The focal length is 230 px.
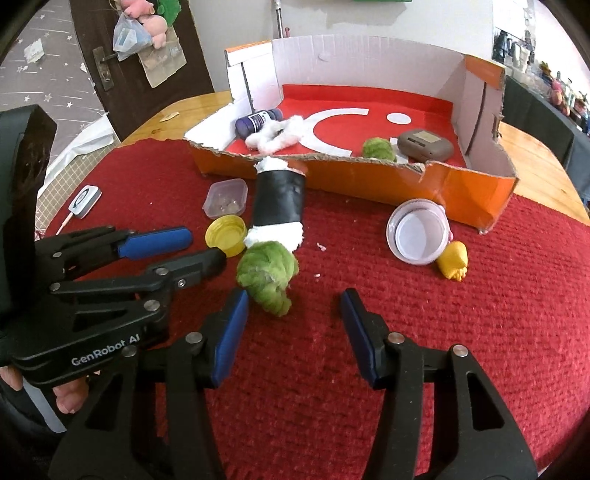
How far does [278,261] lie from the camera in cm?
11.9

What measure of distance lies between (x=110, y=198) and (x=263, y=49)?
0.302 meters

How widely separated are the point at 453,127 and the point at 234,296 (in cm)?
31.5

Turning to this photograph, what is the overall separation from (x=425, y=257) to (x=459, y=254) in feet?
0.074

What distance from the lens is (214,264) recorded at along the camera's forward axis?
0.136 meters

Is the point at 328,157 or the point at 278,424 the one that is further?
the point at 328,157

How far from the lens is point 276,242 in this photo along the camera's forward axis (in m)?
0.125

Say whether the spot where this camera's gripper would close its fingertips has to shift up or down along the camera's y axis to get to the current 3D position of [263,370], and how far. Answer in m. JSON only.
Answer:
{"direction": "down", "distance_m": 0.035}

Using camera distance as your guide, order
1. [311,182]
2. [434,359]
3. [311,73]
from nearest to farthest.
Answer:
[434,359], [311,182], [311,73]

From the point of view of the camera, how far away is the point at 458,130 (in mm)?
210

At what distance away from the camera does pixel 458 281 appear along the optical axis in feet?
0.377

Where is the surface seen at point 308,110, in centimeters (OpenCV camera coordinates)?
(2.0, -17.1, 28.0)

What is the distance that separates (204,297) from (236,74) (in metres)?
0.247

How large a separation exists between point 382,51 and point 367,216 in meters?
0.242

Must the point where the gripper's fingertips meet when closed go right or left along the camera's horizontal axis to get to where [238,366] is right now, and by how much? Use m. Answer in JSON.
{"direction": "left", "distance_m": 0.031}

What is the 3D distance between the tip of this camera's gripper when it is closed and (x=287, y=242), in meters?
0.034

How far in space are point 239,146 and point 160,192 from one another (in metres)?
0.103

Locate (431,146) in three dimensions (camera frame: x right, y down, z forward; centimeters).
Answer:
(12.2, -7.9, 16.4)

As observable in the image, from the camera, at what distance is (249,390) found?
9.9 cm

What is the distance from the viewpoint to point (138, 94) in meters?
0.820

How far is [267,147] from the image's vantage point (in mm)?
202

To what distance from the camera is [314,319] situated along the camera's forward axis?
119 millimetres

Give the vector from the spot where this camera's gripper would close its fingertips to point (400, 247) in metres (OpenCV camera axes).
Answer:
(0.066, -0.029, 0.003)

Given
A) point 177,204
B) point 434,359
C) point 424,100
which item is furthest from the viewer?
point 424,100

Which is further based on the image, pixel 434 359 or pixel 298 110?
pixel 298 110

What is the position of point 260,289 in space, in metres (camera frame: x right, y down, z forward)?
(-0.017, 0.028, 0.114)

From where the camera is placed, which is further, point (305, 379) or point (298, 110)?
point (298, 110)
